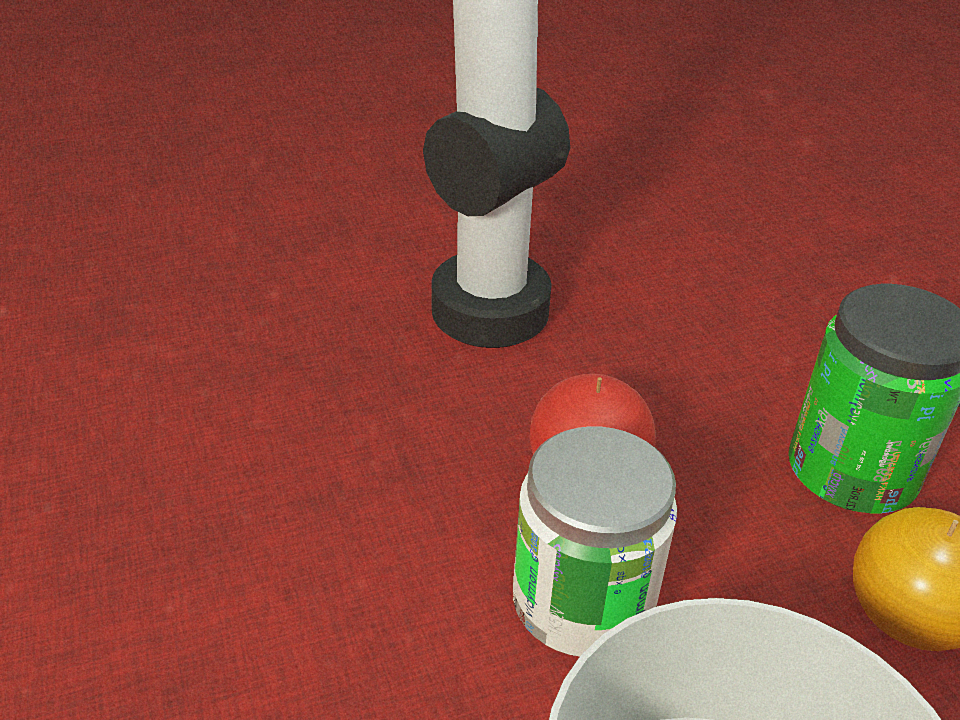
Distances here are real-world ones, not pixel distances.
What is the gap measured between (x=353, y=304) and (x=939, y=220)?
1.796 ft

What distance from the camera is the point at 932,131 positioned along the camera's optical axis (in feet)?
3.462

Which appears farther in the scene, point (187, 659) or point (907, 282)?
point (907, 282)

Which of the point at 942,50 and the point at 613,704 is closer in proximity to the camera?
the point at 613,704

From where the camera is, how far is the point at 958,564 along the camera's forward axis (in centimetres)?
50.5

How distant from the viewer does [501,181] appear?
0.646 metres

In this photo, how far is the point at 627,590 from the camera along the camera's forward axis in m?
0.497

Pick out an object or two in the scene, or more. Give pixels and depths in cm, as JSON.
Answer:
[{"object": "jar", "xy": [879, 398], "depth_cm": 56.3}]

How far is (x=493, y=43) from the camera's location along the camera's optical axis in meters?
0.615

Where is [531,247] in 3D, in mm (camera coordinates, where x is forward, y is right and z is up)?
(855, 45, 98)

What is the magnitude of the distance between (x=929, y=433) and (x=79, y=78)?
0.953 meters

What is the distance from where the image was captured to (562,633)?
0.521m

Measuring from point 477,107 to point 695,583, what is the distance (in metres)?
0.329

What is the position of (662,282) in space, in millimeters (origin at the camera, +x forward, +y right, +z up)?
(819, 152, 64)

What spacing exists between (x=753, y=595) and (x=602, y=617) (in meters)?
0.115

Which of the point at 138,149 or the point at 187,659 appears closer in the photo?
the point at 187,659

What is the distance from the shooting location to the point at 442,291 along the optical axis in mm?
739

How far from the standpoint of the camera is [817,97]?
111.5cm
